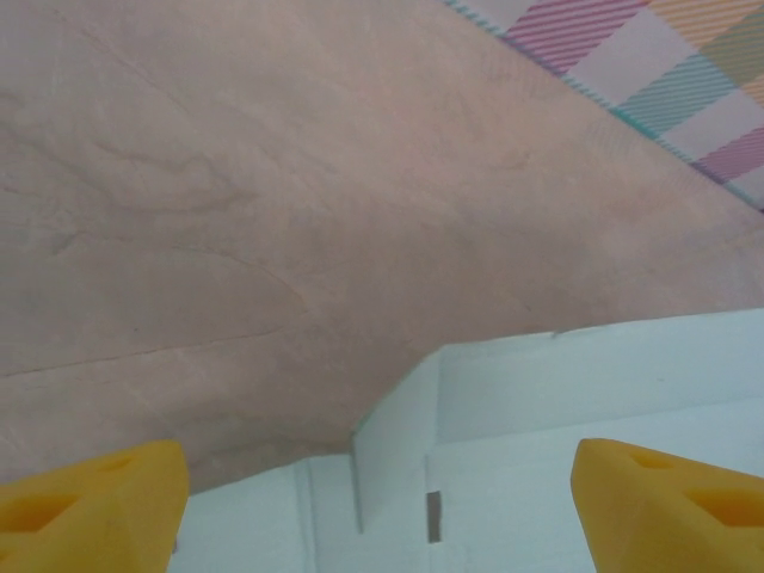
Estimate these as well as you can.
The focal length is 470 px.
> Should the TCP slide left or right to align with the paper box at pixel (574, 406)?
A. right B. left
A
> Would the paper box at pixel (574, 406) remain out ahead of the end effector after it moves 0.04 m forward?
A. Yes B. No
A
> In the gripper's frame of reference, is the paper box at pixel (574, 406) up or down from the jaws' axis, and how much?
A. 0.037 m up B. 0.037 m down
B
